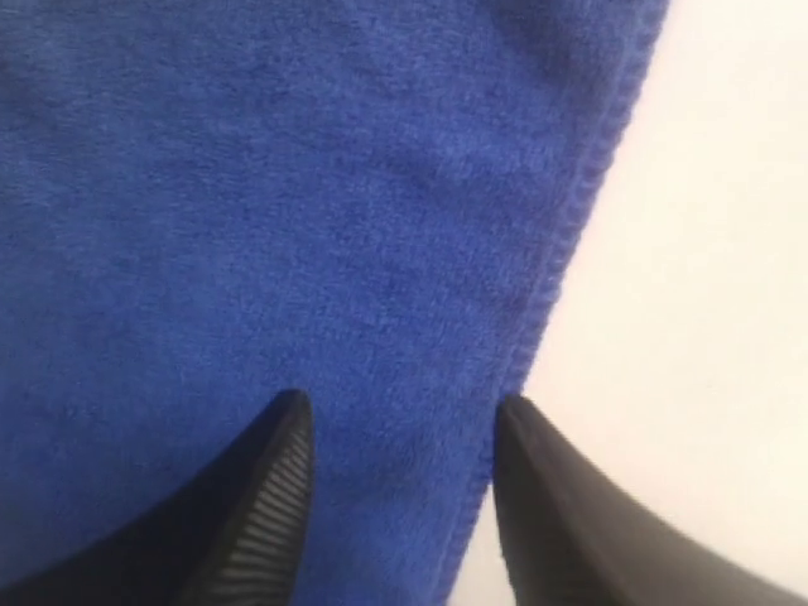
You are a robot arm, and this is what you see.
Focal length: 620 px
Vertical TCP aim correction toward the blue towel @ (318, 196) (wrist cam): up
the blue towel @ (318, 196) axial distance ahead of gripper: 44 mm
the blue towel @ (318, 196) lateral offset from jaws: 19 mm left
